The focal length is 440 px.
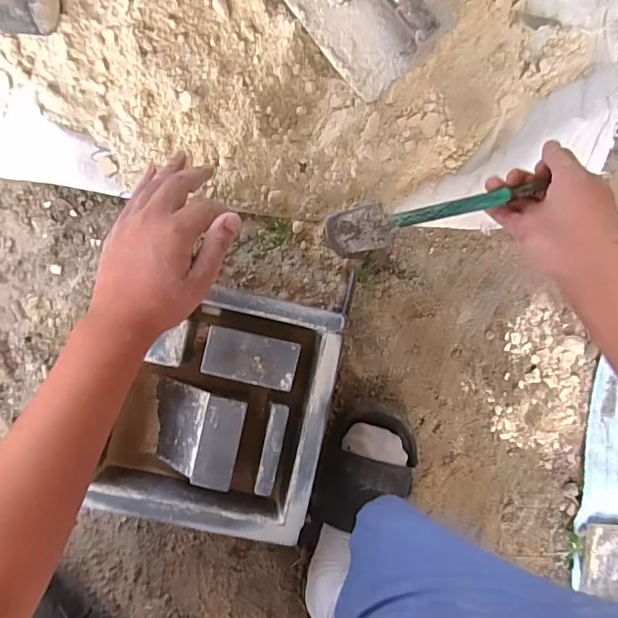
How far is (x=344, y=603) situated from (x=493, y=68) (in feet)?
2.09

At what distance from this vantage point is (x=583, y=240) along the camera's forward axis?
0.40m

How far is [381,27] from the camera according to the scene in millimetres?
538

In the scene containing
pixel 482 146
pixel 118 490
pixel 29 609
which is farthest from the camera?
pixel 482 146

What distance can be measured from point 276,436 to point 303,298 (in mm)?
194

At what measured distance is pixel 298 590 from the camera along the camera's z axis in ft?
1.82

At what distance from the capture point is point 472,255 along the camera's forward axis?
61.3cm

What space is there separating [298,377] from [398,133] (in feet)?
1.04

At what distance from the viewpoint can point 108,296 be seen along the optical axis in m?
0.33

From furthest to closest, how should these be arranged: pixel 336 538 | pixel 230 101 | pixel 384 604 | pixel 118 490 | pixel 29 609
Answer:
pixel 230 101
pixel 336 538
pixel 118 490
pixel 384 604
pixel 29 609

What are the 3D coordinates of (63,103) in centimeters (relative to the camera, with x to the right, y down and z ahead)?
(-28.5, -23.3, 50.6)

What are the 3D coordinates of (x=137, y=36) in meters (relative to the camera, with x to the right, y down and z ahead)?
(-0.195, -0.302, 0.505)

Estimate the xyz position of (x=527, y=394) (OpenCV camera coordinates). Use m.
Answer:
(0.293, 0.120, 0.621)

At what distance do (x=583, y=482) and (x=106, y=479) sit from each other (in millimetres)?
616

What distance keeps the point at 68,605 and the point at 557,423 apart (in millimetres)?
666

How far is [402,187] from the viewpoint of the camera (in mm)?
578

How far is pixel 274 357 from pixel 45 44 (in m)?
0.44

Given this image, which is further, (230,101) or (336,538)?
(230,101)

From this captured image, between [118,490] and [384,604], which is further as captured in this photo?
[118,490]

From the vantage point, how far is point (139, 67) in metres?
0.51

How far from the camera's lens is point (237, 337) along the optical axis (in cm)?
44.1

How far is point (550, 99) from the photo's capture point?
60.9 cm

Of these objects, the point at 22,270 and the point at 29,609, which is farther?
the point at 22,270
